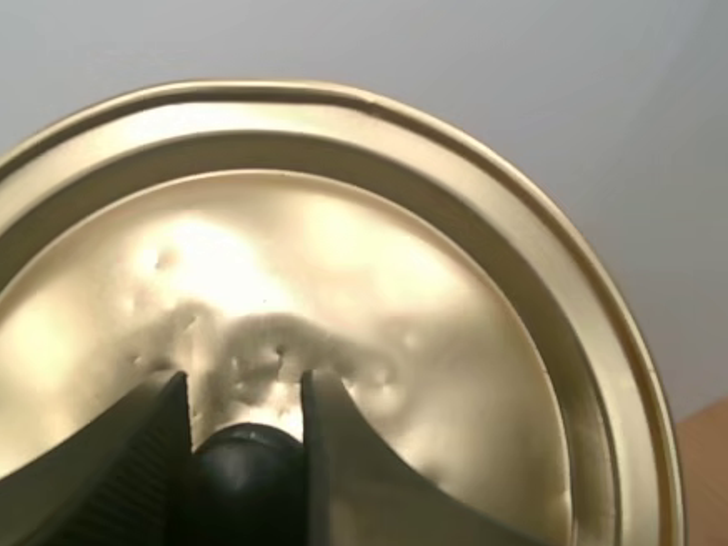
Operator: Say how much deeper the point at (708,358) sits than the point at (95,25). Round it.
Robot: 28cm
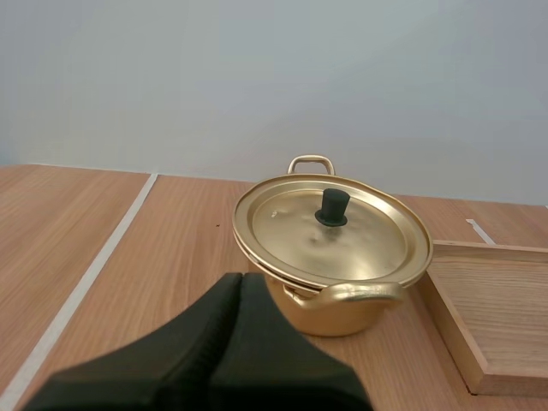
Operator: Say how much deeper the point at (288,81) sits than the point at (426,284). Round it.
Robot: 10cm
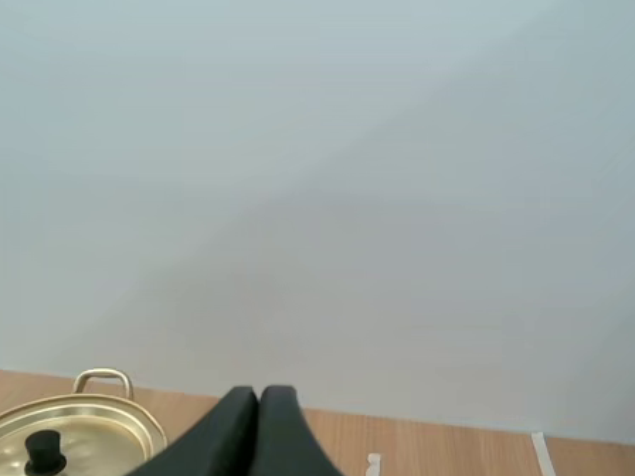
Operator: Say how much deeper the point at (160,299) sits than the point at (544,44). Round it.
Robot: 13cm
